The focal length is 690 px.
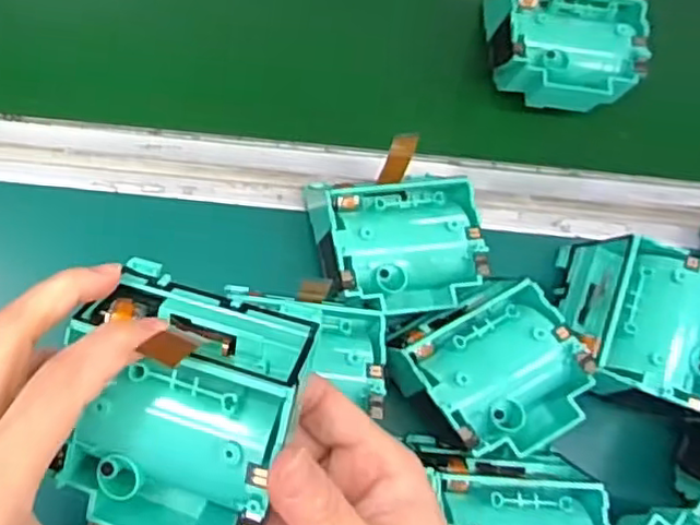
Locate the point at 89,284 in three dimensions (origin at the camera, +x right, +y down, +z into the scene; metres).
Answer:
(-0.083, 0.007, 0.206)

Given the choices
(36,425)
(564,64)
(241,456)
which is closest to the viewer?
(36,425)

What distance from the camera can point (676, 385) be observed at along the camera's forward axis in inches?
14.39

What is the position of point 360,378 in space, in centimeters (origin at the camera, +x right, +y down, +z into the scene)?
(0.2, 5.1, 32.1)

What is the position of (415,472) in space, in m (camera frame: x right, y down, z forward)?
(0.018, 0.068, 0.241)

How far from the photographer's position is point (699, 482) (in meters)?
0.363

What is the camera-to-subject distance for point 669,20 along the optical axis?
0.870 m

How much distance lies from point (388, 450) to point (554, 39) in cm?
27.3

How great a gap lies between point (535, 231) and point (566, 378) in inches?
3.71

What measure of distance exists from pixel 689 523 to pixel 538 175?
0.184 m

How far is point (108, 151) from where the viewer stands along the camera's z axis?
0.364 meters

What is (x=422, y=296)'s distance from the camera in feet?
1.211

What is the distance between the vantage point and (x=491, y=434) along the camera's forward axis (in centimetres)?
33.6

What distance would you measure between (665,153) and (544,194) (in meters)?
0.541

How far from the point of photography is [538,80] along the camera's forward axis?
1.336 feet

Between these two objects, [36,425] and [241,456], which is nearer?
[36,425]

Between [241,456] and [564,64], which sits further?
[564,64]

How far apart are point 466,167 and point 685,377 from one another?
146 millimetres

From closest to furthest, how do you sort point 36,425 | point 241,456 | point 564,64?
point 36,425
point 241,456
point 564,64

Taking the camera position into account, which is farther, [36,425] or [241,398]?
[241,398]

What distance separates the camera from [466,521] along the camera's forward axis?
0.321m

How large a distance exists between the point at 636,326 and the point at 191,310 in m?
0.232

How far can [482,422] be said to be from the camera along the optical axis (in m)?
0.334
